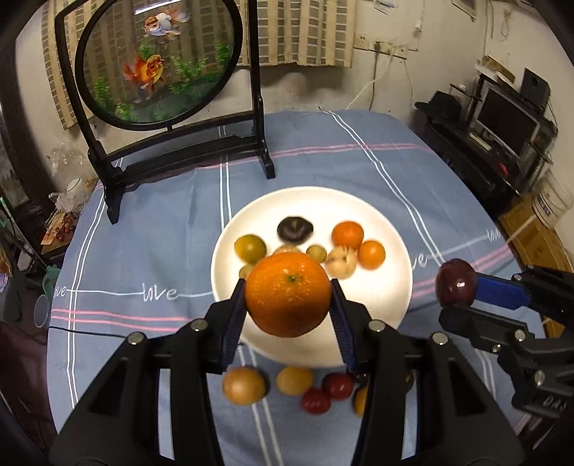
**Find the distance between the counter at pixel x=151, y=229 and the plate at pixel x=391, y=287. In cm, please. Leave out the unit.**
38.2

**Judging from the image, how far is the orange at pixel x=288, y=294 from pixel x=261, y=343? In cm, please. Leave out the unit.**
14.6

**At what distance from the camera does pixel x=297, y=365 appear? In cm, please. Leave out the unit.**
18.6

